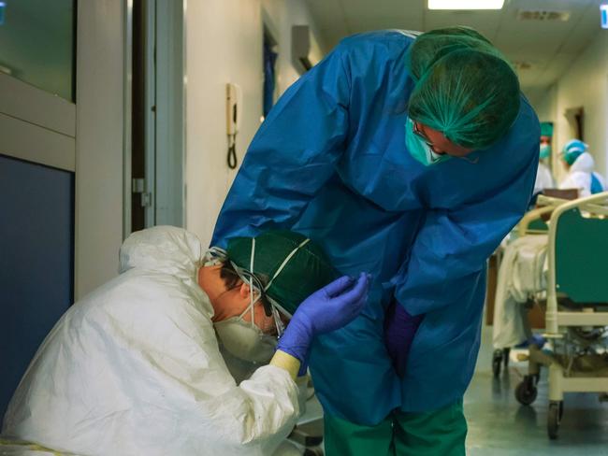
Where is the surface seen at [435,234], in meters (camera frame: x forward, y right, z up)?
(1.50, 0.27, -0.01)

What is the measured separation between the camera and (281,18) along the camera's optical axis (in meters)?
5.39

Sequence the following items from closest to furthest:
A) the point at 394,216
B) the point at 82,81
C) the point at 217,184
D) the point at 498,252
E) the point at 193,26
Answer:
the point at 394,216 < the point at 82,81 < the point at 193,26 < the point at 217,184 < the point at 498,252

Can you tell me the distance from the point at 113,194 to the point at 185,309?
1.20m

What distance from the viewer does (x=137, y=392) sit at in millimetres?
1001

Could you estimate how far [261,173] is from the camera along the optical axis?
1.45m

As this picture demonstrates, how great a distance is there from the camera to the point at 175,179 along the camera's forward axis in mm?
2887

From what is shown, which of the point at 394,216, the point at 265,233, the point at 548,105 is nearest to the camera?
the point at 265,233

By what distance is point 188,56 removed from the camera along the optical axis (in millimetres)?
2998

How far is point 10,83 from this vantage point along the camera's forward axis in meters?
1.53

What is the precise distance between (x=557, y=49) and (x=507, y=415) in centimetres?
592

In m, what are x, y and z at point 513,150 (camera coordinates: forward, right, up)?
(1.41, 0.40, 0.15)

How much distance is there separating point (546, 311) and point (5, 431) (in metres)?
2.24

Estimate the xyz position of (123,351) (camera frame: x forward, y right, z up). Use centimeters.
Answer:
(101, -25, -17)

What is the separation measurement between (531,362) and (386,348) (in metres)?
1.85

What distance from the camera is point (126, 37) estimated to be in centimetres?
225

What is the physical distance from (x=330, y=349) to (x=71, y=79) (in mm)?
974

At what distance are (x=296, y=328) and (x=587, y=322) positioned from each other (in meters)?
1.97

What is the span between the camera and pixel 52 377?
104cm

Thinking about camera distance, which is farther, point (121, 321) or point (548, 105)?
point (548, 105)

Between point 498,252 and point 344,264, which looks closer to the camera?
point 344,264

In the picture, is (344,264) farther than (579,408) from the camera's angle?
No

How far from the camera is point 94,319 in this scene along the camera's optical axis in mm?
1045
